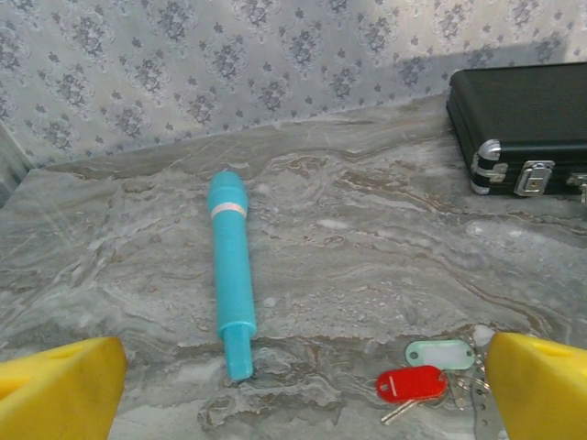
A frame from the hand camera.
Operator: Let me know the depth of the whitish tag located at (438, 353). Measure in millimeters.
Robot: Roughly 273 millimeters.
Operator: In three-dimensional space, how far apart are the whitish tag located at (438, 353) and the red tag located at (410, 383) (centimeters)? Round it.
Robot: Roughly 3 centimeters.
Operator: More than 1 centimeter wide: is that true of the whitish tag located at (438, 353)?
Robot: Yes.
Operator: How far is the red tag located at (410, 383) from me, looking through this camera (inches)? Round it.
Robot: Roughly 10 inches.
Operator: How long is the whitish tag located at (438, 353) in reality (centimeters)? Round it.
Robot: Roughly 5 centimeters.
